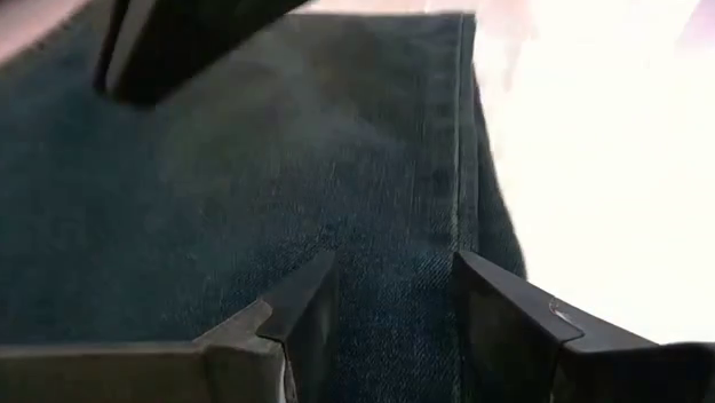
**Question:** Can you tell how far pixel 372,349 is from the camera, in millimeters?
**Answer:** roughly 105 millimeters

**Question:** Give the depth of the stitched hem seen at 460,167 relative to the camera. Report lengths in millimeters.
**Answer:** roughly 146 millimeters

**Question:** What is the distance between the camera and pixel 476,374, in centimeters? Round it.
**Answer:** roughly 9 centimeters

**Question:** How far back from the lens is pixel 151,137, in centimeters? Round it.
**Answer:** roughly 17 centimeters

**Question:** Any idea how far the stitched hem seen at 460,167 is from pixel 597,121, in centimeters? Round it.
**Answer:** roughly 11 centimeters

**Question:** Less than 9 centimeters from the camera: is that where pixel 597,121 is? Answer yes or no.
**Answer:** no

